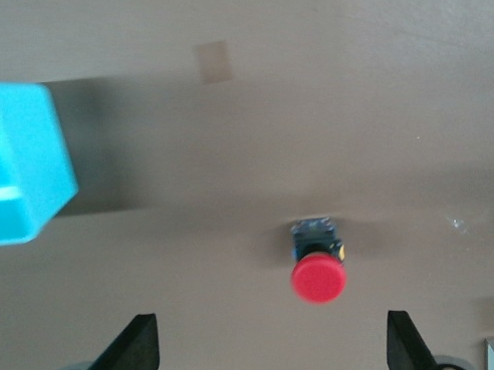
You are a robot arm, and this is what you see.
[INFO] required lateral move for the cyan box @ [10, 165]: left
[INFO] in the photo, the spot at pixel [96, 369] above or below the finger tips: below
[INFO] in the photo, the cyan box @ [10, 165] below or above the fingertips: above
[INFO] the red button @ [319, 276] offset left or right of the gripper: right: 1.0 inches
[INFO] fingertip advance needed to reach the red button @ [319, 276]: 4.2 inches
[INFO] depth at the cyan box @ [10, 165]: 9.7 inches
